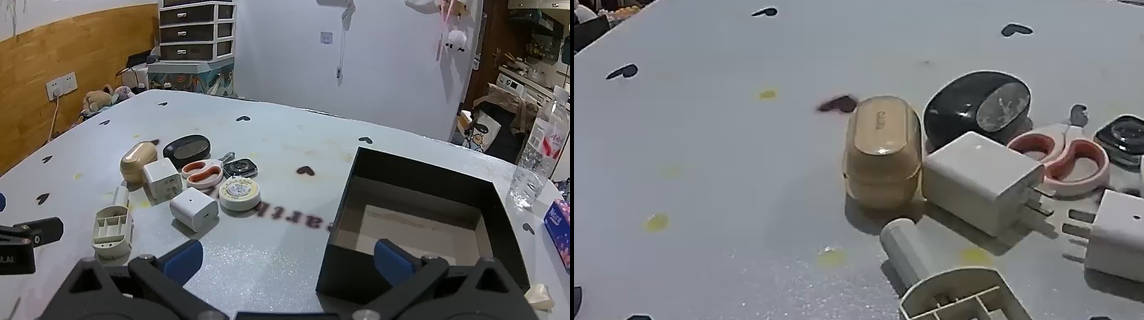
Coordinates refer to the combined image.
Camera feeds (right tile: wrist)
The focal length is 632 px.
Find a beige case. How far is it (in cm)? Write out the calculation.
Position in the image: (883, 151)
Endpoints: (843, 156), (921, 156)
Size in pixels = 921 - 843 = 78 px
Actual size ≈ 4.1 cm
Distance = focal length · actual size / size in pixels = 632 · 4.1 / 78 = 33.2 cm
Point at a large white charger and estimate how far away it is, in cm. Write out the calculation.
Position in the image: (984, 181)
Endpoints: (929, 154), (1025, 204)
Size in pixels = √((1025 - 929)² + (204 - 154)²) = 108 px
Actual size ≈ 5.6 cm
Distance = focal length · actual size / size in pixels = 632 · 5.6 / 108 = 32.8 cm
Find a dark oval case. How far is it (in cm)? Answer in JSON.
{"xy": [978, 105], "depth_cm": 36.6}
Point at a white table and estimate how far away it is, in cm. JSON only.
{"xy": [721, 219], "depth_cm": 34.1}
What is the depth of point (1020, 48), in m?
0.503
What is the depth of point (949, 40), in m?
0.521
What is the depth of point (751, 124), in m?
0.426
